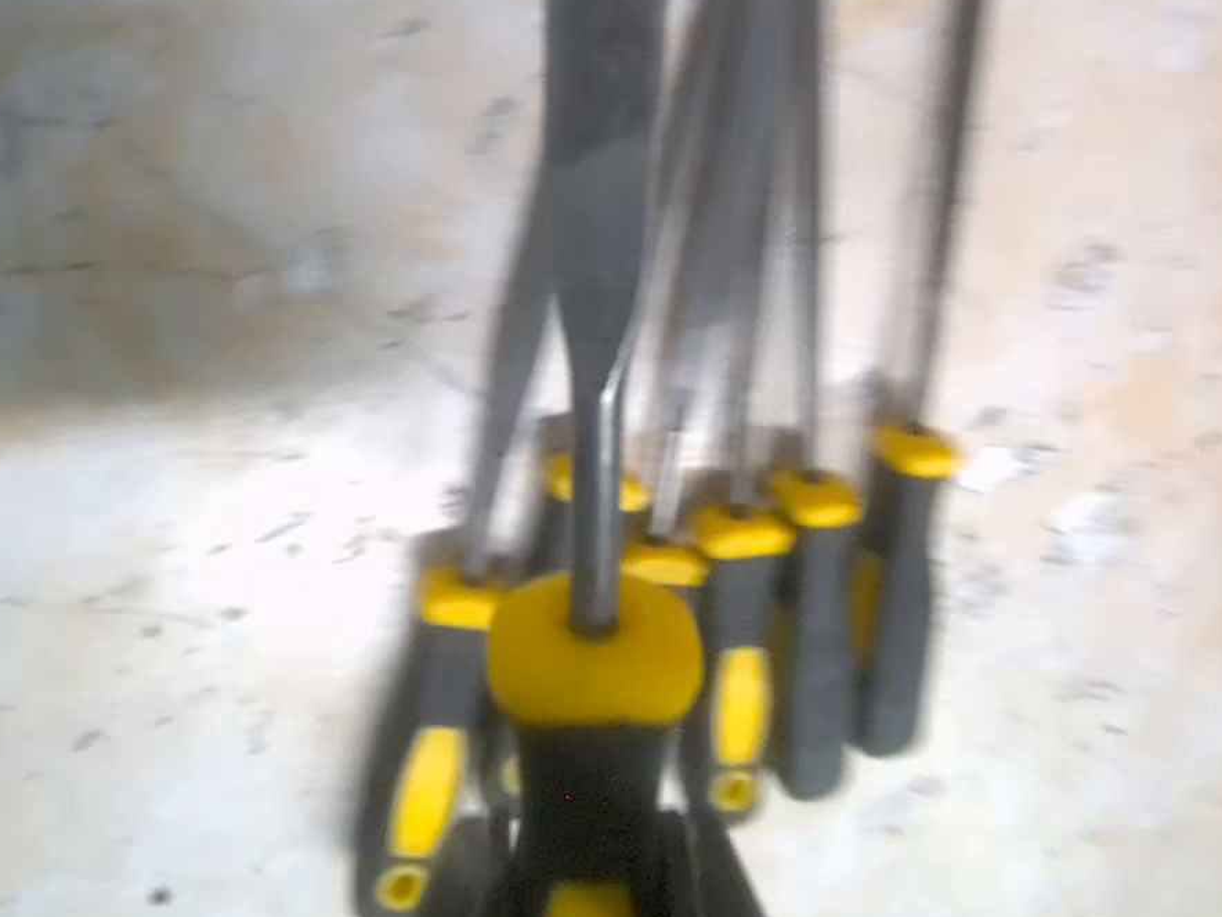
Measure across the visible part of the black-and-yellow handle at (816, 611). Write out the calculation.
Physical size ≈ 5.9 cm
Edges: (816, 470), (816, 797)
Apparent size = 797 − 470 = 327 px
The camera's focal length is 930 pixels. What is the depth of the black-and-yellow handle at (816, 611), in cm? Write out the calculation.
Depth = focal length × physical size ÷ apparent size = 930 × 5.9 ÷ 327 = 16.8 cm
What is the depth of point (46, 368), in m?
0.135
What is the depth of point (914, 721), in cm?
17.8
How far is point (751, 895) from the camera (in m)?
0.079
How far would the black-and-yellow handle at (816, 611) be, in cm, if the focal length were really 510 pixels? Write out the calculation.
Depth = focal length × physical size ÷ apparent size = 510 × 5.9 ÷ 327 = 9.2 cm
